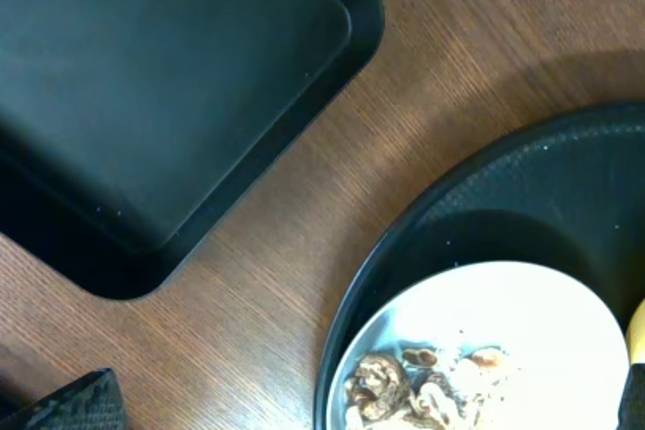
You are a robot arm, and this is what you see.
* **remaining stroke from the fingertips to the tray located at (x=110, y=62):** 17.8 centimeters
* **jaw alignment to the tray located at (x=110, y=62):** left by 12.6 centimeters, up by 3.0 centimeters
